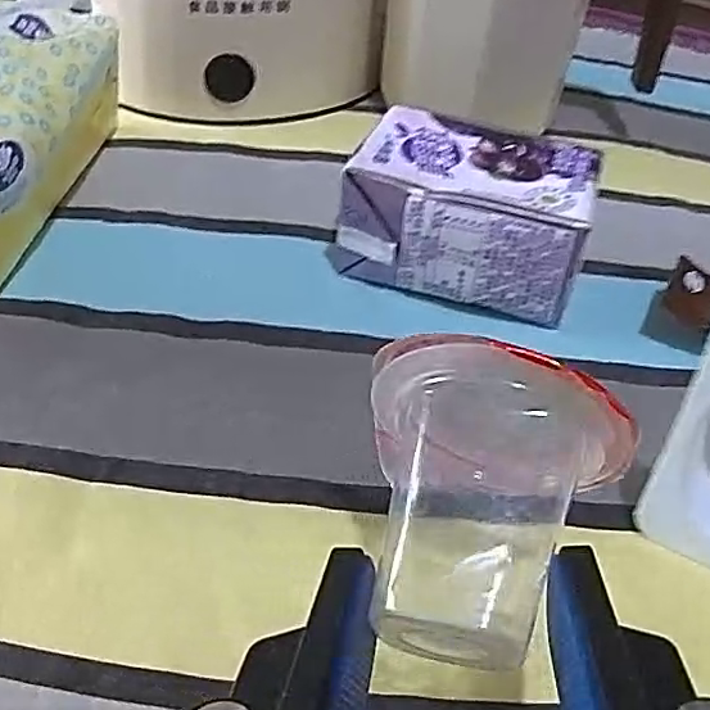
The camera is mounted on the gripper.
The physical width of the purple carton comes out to 0.070 meters.
